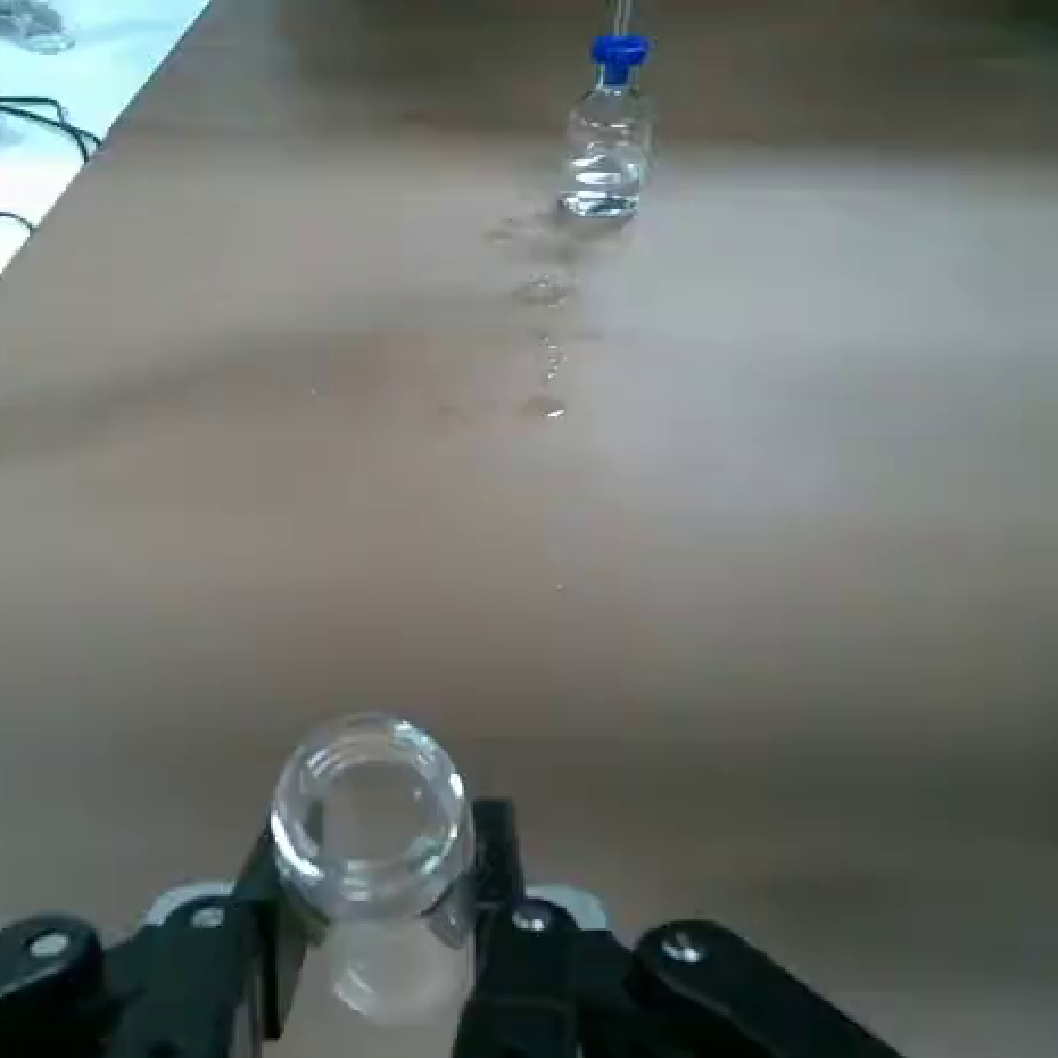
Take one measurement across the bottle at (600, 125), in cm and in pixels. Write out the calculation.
Real size: about 5.8 cm
Edge pixels: (570, 122), (652, 131)
Size in the image = sqrt((652 - 570)^2 + (131 - 122)^2) = 82 px
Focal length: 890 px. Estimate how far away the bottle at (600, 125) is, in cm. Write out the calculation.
Depth = focal length * real size / size in the image = 890 * 5.8 / 82 = 63.0 cm
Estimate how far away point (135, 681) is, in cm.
34.7
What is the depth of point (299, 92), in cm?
81.2
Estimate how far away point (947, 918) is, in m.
0.282
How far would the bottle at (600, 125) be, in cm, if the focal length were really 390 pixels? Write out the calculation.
Depth = focal length * real size / size in the image = 390 * 5.8 / 82 = 27.6 cm
